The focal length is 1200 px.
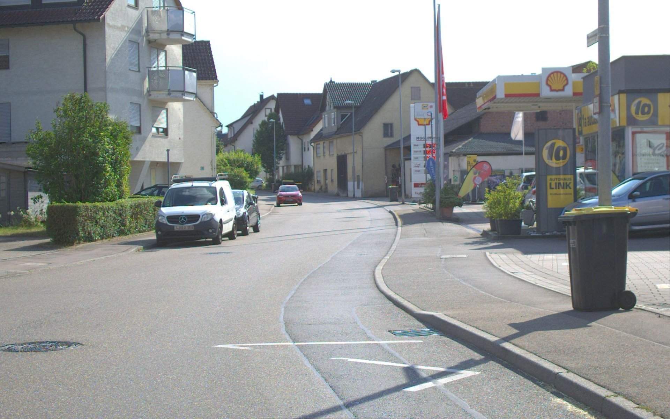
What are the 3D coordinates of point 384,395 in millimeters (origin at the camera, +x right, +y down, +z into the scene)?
(369, 1348, 8558)

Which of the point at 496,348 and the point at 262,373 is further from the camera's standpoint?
the point at 496,348

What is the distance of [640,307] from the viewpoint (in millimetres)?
12357

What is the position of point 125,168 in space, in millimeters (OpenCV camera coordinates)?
(-6501, -1155, 37449)

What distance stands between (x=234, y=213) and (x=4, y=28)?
78.5 feet

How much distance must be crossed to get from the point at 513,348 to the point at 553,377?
4.00 ft

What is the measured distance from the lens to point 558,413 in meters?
7.91

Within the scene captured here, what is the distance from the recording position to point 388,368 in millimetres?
9726

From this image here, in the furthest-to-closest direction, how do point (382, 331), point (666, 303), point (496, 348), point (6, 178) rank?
point (6, 178) → point (666, 303) → point (382, 331) → point (496, 348)

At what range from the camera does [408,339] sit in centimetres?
1148

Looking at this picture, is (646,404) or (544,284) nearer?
(646,404)

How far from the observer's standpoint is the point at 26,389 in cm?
888

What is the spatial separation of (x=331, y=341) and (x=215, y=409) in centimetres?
325

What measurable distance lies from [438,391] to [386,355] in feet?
5.79

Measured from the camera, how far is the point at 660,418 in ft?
23.2

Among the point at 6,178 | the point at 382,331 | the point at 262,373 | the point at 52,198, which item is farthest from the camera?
the point at 6,178

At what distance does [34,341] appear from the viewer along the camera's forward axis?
11742mm

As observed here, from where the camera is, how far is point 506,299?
14.3m

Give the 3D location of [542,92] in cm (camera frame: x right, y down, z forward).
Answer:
(835, -449, 4772)

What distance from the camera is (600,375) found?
8588 millimetres

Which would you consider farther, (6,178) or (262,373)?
(6,178)

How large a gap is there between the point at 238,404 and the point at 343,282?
10.1 metres

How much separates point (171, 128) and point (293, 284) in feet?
131
